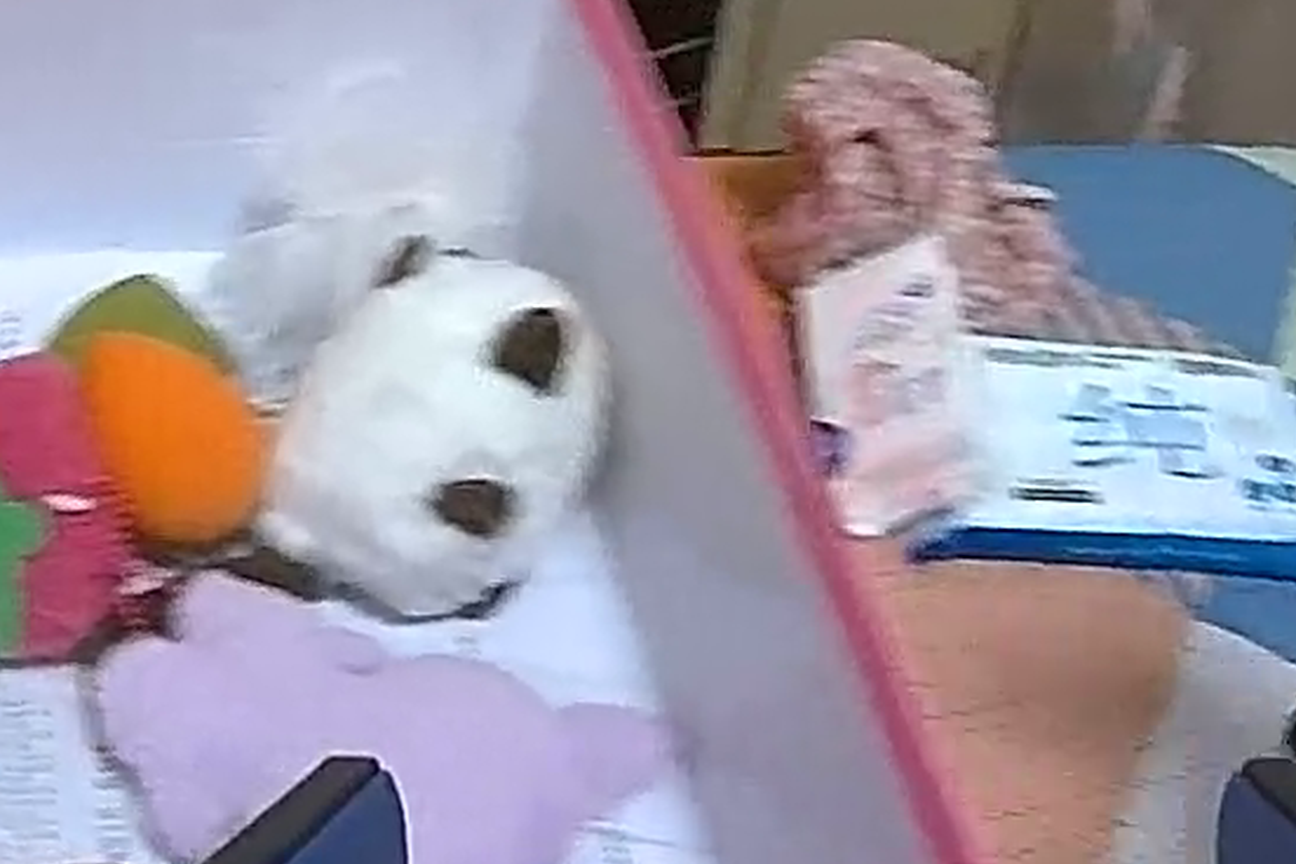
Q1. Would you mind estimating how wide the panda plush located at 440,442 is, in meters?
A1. 0.067 m

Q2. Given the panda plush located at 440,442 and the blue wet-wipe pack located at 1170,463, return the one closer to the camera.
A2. the panda plush

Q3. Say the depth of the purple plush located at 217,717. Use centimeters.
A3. 33.2 cm

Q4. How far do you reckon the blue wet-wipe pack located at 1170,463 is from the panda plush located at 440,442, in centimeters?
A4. 20.8 cm

